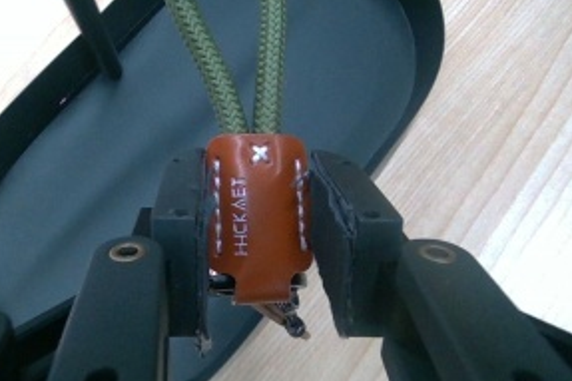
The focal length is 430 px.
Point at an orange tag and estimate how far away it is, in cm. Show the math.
Location: (258, 228)
Edge pixels: (256, 133), (262, 303)
Size in pixels = √((262 - 256)² + (303 - 133)²) = 170 px
Actual size ≈ 3.8 cm
Distance = focal length · actual size / size in pixels = 430 · 3.8 / 170 = 9.6 cm
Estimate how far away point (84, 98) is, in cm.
23.7
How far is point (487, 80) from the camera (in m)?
0.244
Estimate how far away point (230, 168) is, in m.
0.098
